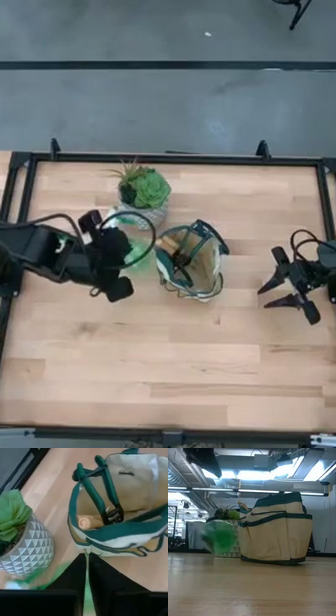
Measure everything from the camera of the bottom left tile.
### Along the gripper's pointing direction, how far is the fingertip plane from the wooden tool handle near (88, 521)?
9.8 centimetres

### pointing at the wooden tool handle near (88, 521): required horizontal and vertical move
Right: 1.2 centimetres; up: 0.1 centimetres

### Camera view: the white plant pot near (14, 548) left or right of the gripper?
Left

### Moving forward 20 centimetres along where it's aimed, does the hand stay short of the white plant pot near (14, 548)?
No

